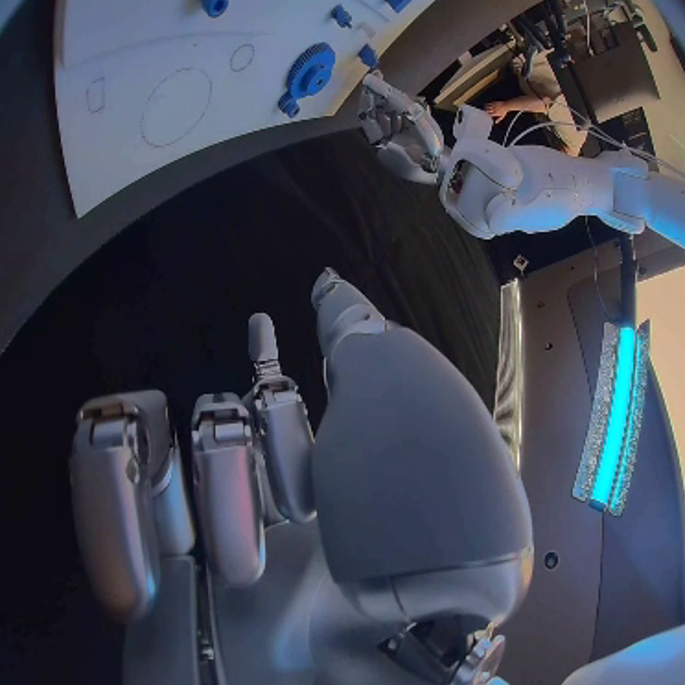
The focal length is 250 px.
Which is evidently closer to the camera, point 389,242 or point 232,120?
point 232,120

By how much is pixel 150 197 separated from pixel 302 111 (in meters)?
0.218

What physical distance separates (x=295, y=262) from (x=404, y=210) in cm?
83.6

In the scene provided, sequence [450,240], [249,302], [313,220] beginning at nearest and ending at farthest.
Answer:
[249,302], [313,220], [450,240]

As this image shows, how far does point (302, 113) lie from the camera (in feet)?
0.976

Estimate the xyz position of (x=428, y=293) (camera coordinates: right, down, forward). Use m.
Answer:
(0.439, -0.204, 1.236)

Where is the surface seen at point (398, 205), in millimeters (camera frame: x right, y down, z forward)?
(294, -577, 1225)

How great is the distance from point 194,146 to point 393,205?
44.73 inches

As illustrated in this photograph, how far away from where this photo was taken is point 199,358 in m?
0.451

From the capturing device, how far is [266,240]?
0.623m

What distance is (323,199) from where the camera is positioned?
0.817m

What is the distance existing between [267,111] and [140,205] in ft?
0.534

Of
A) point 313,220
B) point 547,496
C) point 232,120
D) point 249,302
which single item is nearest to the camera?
point 232,120

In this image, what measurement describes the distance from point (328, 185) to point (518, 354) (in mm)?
2060

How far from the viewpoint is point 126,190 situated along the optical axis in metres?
0.160

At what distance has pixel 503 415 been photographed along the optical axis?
64.06 inches

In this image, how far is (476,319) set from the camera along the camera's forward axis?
176.2 cm

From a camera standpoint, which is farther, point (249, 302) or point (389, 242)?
point (389, 242)

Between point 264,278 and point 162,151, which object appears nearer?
point 162,151

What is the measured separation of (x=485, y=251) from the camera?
2.689 meters

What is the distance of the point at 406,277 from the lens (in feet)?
3.623

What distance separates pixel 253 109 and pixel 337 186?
0.740 m

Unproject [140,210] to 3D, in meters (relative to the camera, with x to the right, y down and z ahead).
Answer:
(-0.212, -0.118, 0.201)
